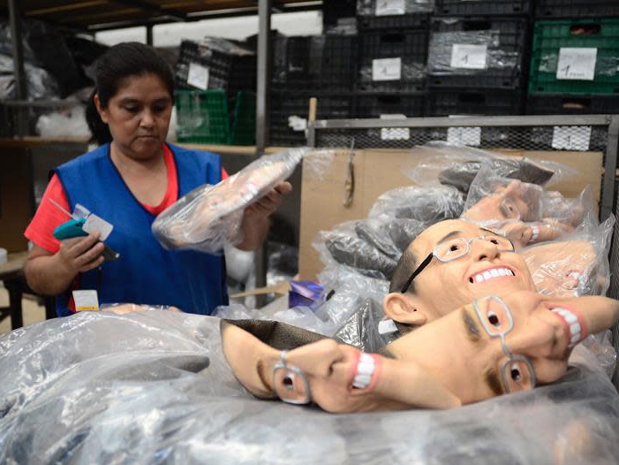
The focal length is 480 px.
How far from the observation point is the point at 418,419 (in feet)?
1.62

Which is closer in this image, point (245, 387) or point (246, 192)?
point (245, 387)

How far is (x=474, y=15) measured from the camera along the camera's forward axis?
6.41ft

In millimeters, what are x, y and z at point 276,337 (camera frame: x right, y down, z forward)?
(-48, 153, 702)

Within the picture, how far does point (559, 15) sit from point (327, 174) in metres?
1.13

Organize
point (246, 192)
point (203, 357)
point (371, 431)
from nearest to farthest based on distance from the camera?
point (371, 431), point (203, 357), point (246, 192)

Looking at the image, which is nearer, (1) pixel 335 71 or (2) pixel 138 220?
(2) pixel 138 220

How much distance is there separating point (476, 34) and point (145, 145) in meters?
1.41

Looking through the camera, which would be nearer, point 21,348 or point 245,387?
point 245,387

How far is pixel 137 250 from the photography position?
56.0 inches

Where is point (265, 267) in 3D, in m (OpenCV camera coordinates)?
(-0.24, 0.19, 2.63)

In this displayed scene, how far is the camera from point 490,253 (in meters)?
0.74

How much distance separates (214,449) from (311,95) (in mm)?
2186

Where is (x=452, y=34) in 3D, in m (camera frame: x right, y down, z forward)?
(0.60, -0.83, 1.99)

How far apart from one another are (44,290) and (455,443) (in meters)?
1.29

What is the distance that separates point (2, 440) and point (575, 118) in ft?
5.23

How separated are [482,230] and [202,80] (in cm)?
216

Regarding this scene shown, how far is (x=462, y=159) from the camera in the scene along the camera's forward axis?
55.1 inches

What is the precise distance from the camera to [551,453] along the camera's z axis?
18.8 inches

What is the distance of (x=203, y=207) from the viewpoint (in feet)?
3.90

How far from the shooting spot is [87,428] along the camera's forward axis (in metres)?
0.57

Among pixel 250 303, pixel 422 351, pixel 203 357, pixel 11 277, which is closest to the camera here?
pixel 422 351

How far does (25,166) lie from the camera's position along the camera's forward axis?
2739 millimetres
